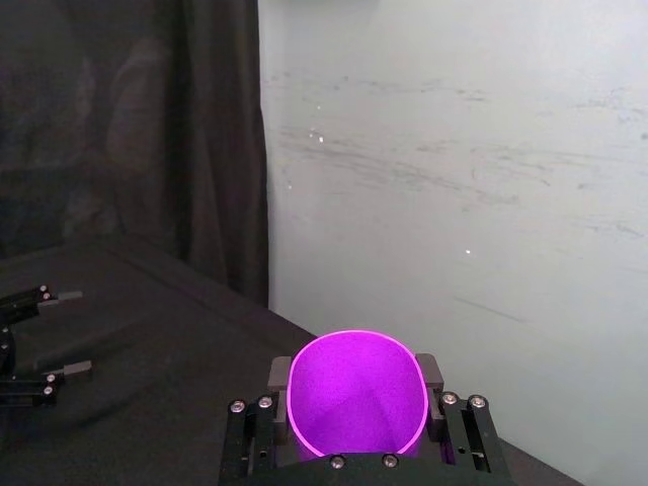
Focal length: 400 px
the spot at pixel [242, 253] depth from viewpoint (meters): 0.88
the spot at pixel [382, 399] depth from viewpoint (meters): 0.19
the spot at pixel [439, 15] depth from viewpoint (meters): 0.57
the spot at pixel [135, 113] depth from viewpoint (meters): 0.72
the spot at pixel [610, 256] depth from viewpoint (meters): 0.52
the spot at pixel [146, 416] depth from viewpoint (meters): 0.38
